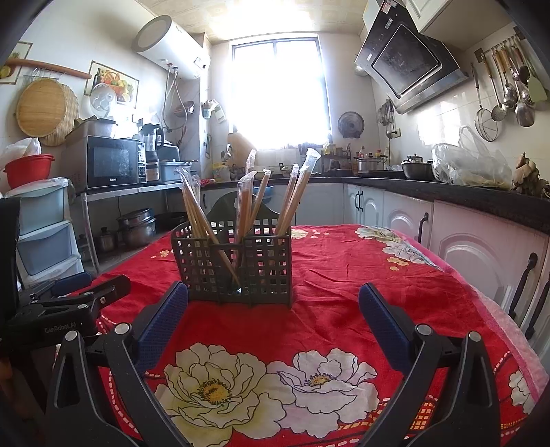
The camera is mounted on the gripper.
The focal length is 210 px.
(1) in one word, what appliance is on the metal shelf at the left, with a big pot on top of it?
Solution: microwave
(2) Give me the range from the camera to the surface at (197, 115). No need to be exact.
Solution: 1.88 metres.
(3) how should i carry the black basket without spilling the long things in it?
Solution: grip the rim and keep it level
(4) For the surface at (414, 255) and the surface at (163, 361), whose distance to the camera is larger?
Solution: The surface at (414, 255).
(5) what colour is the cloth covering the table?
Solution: it's mostly red, with big pale flowers on it.
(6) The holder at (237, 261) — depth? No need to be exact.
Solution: 0.29 metres.
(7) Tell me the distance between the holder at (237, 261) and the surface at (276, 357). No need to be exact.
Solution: 0.14 metres.
